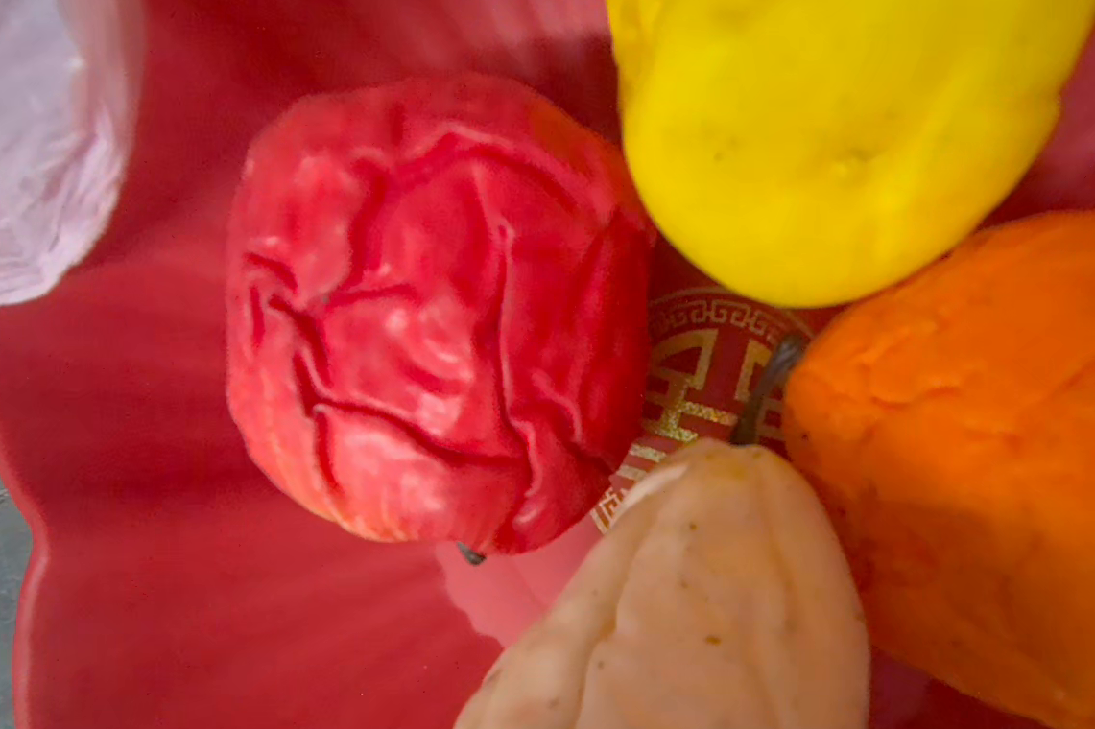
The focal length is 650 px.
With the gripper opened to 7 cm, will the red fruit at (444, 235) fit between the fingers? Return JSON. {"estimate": true}
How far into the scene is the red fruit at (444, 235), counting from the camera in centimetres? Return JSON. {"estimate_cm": 8.1}
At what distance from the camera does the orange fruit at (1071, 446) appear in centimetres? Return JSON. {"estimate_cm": 7.3}
